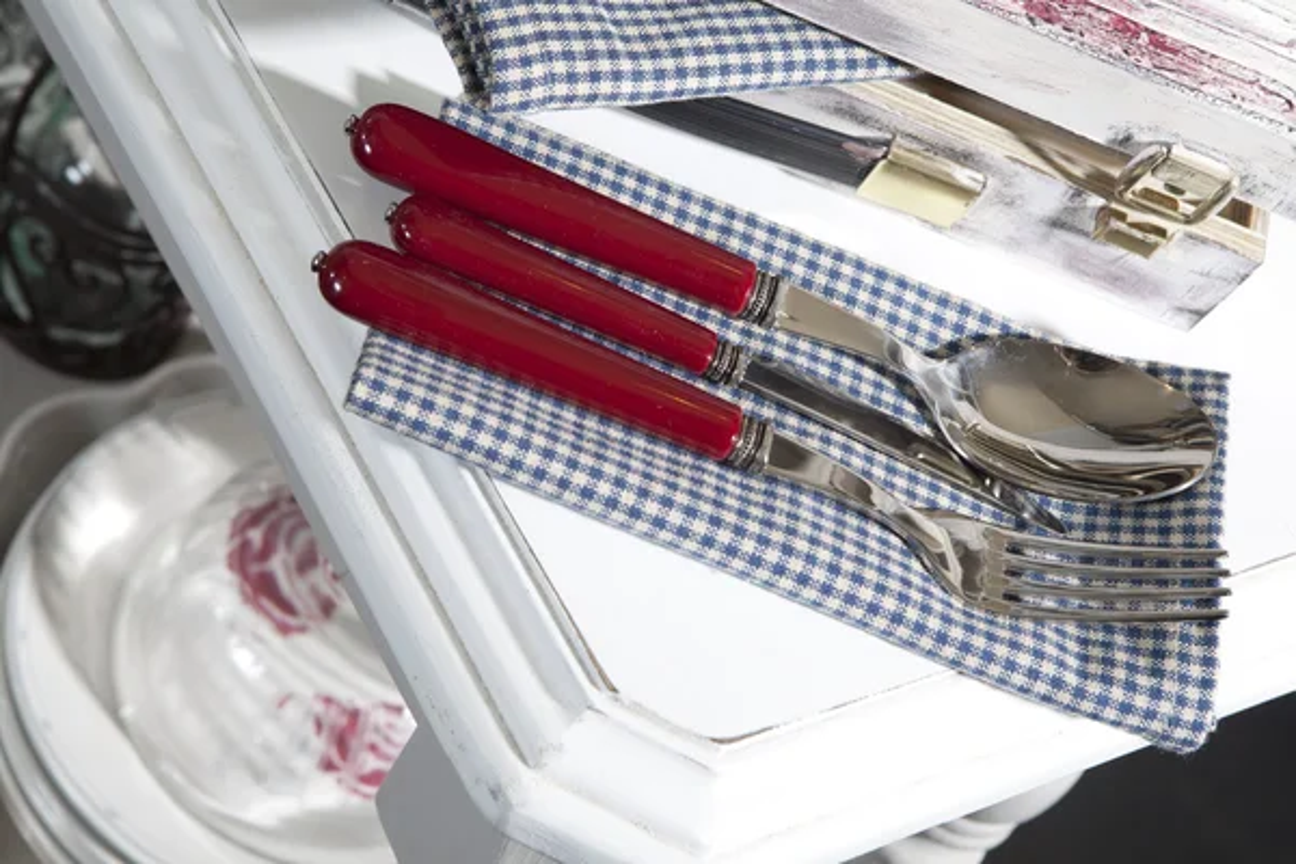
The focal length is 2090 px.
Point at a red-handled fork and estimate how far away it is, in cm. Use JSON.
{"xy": [765, 450], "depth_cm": 45.8}
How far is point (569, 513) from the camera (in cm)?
45.5
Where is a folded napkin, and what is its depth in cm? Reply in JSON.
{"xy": [789, 513], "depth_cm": 45.9}
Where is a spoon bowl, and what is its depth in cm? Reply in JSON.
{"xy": [1070, 422], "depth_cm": 48.7}
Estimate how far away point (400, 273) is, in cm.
44.7
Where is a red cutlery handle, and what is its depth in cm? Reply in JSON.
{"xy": [521, 344], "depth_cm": 45.1}
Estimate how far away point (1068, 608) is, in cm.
46.4
